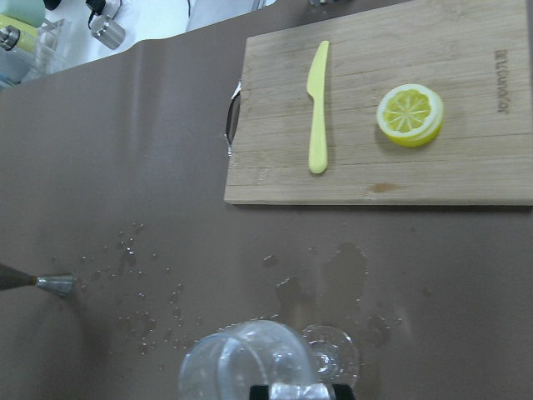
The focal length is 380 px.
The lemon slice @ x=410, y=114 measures 6.2 centimeters across.
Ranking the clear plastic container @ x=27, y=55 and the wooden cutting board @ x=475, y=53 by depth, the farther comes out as the clear plastic container.
